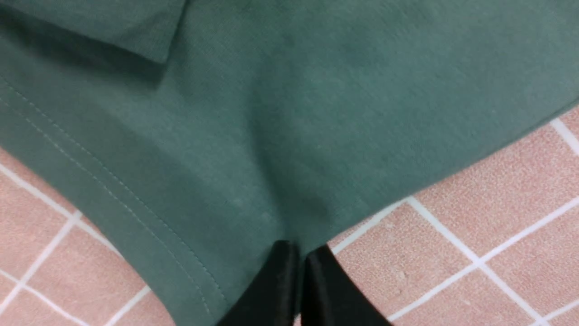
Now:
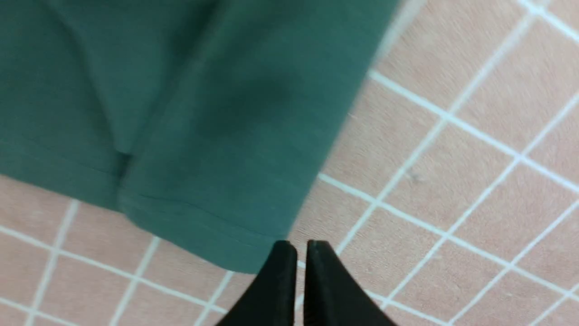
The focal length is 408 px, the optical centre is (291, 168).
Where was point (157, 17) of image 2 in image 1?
out of view
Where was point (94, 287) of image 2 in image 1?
out of view
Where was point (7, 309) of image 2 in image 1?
out of view
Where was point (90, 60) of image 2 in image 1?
out of view
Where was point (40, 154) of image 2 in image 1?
out of view
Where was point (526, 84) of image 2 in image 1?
out of view
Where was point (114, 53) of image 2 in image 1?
out of view
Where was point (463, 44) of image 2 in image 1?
out of view
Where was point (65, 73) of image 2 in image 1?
out of view
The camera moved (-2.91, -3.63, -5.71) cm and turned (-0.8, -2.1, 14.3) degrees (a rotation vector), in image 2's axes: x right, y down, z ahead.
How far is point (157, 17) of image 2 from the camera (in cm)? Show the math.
Match in image 1: out of view, so can't triangulate
Depth by eye ≈ 14.3 cm
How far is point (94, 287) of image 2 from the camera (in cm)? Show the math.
Match in image 1: out of view, so can't triangulate
Depth by eye ≈ 20.1 cm
